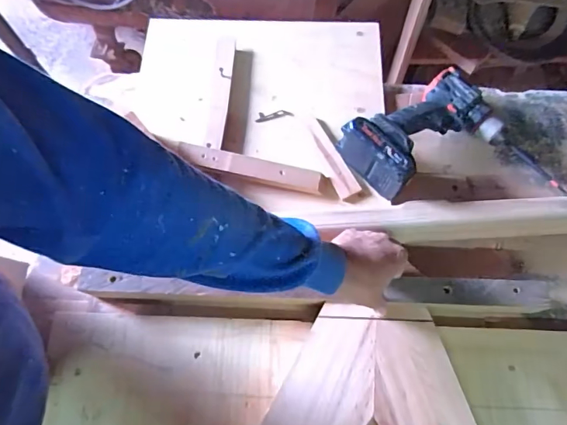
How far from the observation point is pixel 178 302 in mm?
603

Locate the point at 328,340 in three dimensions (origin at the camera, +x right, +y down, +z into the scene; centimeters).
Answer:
(5.6, 15.8, 53.9)

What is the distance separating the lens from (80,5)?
3.990 ft

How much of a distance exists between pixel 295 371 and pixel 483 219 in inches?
12.51

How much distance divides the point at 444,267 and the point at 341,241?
0.737ft

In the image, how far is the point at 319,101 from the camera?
71.2 cm

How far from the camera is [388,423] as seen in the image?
500 mm

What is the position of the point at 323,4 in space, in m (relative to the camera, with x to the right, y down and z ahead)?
(0.115, -0.607, 1.273)

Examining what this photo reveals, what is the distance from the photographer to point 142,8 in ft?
3.963

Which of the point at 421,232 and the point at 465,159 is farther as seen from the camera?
the point at 465,159

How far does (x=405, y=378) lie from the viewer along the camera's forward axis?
52.2 cm

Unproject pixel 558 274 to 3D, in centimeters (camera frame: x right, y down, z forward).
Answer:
(39.2, 8.9, 62.1)

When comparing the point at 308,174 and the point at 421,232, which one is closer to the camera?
the point at 421,232

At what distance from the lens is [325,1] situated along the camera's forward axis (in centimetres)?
126.3

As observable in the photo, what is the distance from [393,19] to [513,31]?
0.344m

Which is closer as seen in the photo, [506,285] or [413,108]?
[506,285]

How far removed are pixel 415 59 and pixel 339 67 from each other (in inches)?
25.04

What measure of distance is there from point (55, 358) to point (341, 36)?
659mm

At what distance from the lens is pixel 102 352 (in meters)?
0.563

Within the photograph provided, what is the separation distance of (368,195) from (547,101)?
0.351 meters

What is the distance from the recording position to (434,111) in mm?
652
